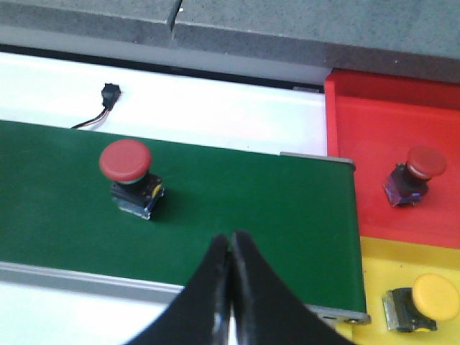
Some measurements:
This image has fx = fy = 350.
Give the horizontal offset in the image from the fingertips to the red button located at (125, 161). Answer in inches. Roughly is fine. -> Maybe 3 in left.
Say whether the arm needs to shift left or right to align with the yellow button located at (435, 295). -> It's right for the yellow button located at (435, 295).
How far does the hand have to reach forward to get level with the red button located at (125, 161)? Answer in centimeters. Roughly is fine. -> The red button located at (125, 161): 15 cm.
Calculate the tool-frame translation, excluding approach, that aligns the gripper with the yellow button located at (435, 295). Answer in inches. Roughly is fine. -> Move 6 in right and 5 in down.
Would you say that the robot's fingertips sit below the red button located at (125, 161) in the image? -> Yes.
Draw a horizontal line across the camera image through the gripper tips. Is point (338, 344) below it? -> Yes.
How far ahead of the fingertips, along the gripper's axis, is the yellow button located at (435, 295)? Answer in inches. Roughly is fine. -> About 5 in, forward only.
